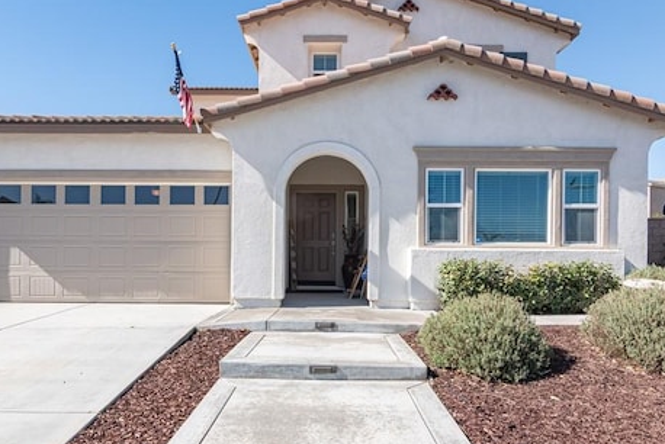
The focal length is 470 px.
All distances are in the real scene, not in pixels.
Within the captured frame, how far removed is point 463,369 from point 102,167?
29.7 feet

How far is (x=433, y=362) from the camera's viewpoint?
620 cm

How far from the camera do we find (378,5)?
1426 centimetres

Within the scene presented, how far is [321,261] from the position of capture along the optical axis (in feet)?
40.9

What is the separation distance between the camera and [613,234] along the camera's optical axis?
9813 mm

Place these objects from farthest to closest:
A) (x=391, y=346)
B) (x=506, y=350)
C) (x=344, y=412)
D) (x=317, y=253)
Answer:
(x=317, y=253) → (x=391, y=346) → (x=506, y=350) → (x=344, y=412)

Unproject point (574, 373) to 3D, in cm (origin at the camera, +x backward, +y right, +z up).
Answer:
(-596, 303, -191)

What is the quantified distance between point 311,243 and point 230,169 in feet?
9.83

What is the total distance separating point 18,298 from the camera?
1080 cm

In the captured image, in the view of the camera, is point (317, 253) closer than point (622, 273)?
No

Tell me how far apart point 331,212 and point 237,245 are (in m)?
3.43

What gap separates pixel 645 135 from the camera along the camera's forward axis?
32.2 ft

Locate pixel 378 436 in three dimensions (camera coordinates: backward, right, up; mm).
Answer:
(-4202, 409, -1932)

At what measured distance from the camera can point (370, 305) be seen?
31.8ft

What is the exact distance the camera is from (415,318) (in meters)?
8.63

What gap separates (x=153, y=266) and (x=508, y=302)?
7839 mm

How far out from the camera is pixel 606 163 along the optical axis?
32.1 ft

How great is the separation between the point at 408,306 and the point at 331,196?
401 cm

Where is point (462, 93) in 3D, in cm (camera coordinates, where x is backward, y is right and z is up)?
(-979, 264, 261)

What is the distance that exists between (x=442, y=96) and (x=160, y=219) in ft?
22.3

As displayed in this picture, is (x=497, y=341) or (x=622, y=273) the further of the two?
(x=622, y=273)

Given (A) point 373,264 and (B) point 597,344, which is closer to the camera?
(B) point 597,344

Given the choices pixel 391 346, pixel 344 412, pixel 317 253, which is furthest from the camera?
pixel 317 253
